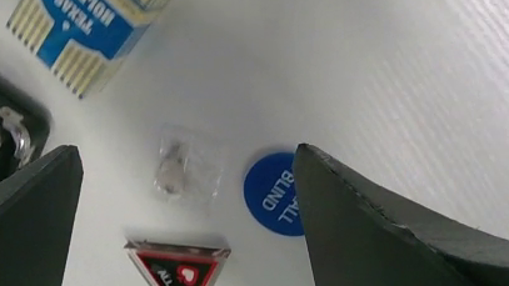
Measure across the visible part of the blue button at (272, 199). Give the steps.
True size ≈ 4.5 cm
Endpoints: (267, 156), (276, 233)
Size in the image = √((276 − 267)² + (233 − 156)²) = 78 px
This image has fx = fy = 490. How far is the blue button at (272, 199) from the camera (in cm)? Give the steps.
Depth = focal length × true size ÷ size in the image = 490 × 4.5 ÷ 78 = 28.3 cm
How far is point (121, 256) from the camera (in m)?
0.33
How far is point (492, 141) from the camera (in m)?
0.22
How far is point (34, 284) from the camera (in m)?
0.11
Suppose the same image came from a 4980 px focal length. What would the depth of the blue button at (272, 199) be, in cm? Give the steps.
Depth = focal length × true size ÷ size in the image = 4980 × 4.5 ÷ 78 = 287.3 cm
